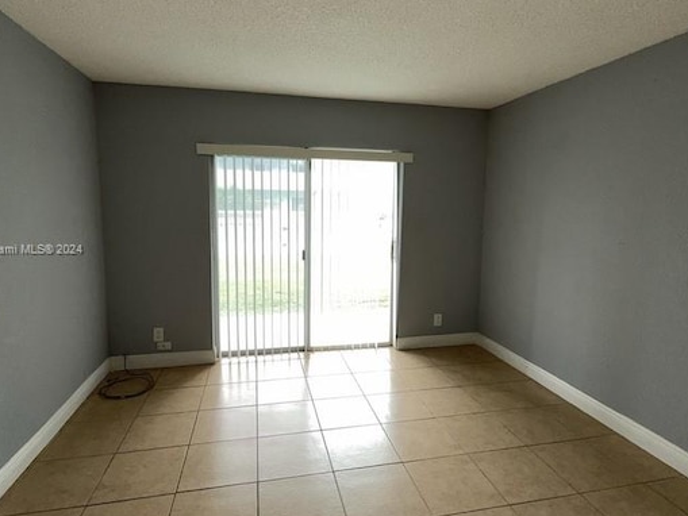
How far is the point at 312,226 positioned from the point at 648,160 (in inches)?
94.7

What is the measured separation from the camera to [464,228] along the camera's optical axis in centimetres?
383

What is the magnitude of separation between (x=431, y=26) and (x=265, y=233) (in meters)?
2.03

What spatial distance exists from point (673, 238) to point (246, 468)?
2.60 meters

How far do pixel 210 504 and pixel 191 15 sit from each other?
7.68 feet

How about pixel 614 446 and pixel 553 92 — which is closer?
pixel 614 446

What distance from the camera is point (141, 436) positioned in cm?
237

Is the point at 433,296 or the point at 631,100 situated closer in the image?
the point at 631,100

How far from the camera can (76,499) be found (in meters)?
1.87

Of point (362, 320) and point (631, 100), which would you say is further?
point (362, 320)

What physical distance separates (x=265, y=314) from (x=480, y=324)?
213 centimetres

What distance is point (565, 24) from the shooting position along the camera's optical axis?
1.95 meters

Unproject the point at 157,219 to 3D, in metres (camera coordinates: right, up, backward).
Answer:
(-1.53, 0.32, -3.17)

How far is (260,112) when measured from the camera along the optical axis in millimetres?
3222

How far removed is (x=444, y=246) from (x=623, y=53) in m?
1.99

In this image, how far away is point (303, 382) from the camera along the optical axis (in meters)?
3.09

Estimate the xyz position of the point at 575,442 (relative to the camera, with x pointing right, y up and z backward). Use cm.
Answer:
(139, -111, -239)

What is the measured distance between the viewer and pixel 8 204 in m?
1.91

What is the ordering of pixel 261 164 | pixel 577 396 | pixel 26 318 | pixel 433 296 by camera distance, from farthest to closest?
pixel 433 296, pixel 261 164, pixel 577 396, pixel 26 318

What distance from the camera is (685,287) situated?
2059 mm

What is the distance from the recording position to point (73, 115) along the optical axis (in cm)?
261

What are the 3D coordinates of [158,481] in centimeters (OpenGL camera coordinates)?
(-94, -113, -199)

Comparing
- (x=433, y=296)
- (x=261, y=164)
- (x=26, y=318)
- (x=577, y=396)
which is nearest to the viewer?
(x=26, y=318)
